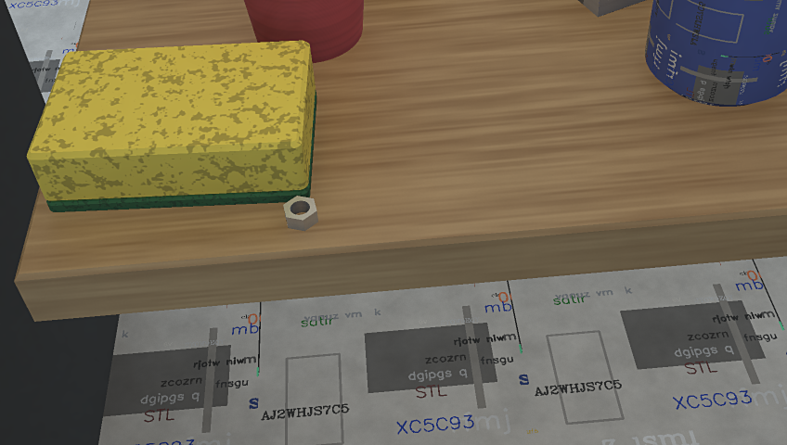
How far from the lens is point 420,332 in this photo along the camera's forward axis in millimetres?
1425

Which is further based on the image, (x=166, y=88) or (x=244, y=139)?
(x=166, y=88)

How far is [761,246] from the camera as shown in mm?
405

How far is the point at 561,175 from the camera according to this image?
412mm

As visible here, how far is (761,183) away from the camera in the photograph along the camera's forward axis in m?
0.40

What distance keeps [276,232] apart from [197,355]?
1064mm

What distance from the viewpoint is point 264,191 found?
40.4 cm

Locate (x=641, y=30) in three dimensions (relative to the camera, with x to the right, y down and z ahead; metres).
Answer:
(0.124, -0.096, 0.482)

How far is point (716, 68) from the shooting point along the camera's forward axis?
418 mm

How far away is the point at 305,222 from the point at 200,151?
5.1cm

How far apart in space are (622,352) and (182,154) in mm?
1096

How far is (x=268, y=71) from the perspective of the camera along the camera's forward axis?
0.42m

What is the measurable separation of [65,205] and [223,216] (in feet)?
0.22

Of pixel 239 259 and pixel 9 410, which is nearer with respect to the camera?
pixel 239 259

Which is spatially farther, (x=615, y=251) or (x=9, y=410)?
(x=9, y=410)

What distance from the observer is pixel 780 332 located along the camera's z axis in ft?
4.57

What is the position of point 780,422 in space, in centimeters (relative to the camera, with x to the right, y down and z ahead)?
(51.6, 26.7, 129.0)
